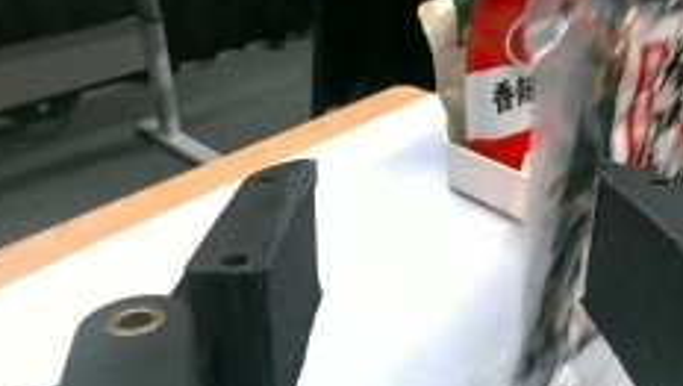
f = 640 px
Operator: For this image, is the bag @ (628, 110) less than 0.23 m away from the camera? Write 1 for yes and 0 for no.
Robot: 1
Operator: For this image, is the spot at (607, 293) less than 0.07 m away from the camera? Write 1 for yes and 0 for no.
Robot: 0
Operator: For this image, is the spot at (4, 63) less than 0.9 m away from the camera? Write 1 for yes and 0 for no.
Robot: 0
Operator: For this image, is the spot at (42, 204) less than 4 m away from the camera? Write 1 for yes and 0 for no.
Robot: 1
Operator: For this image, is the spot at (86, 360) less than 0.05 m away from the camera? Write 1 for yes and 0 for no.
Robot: 0
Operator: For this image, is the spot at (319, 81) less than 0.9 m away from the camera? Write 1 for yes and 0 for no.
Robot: 0
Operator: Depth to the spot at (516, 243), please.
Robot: 0.515 m
